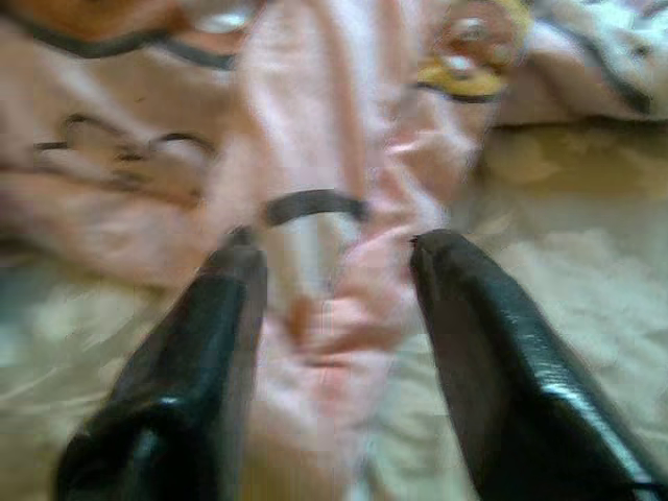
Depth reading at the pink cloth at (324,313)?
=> In camera coordinates, the pink cloth at (324,313) has a depth of 18.3 cm.
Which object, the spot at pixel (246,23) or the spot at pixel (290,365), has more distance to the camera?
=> Out of the spot at pixel (246,23) and the spot at pixel (290,365), the one further from the camera is the spot at pixel (246,23).
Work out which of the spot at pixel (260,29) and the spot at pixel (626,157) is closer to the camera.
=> Between the spot at pixel (260,29) and the spot at pixel (626,157), the one that comes first in depth is the spot at pixel (260,29).
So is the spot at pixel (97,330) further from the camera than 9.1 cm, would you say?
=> Yep.
